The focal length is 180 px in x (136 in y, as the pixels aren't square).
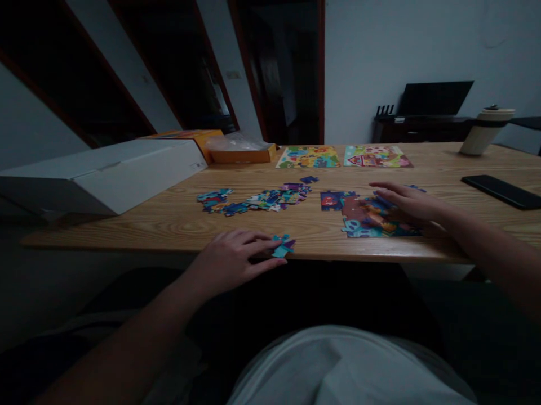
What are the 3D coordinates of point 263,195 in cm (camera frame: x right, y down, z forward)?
(-1.4, -2.2, 46.5)

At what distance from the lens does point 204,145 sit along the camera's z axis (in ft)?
2.35

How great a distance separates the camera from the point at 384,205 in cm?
36.3

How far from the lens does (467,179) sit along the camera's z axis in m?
0.38

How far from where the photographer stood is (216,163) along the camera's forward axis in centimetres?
77.6

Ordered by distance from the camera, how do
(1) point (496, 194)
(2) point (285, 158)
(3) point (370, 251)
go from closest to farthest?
(3) point (370, 251), (1) point (496, 194), (2) point (285, 158)

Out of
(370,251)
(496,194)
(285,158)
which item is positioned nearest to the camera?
(370,251)

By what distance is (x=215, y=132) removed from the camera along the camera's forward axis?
2.475ft

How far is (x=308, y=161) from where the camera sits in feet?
2.17

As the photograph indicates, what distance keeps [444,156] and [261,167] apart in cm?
69.0

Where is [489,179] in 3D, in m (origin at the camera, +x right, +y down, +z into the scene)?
(0.585, -0.081, 0.362)

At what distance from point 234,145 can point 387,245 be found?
591 mm

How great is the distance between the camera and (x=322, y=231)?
328mm

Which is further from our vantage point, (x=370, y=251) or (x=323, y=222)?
(x=323, y=222)

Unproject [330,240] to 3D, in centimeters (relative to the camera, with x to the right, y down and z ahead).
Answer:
(10.7, 9.1, 30.4)

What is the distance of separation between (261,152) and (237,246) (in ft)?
1.72

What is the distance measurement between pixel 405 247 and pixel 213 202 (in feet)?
1.41

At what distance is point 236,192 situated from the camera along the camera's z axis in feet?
1.69

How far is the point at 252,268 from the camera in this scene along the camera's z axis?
0.880 ft

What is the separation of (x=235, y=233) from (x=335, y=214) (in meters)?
0.20

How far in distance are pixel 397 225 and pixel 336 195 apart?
16.8 cm

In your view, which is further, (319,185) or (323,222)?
(319,185)
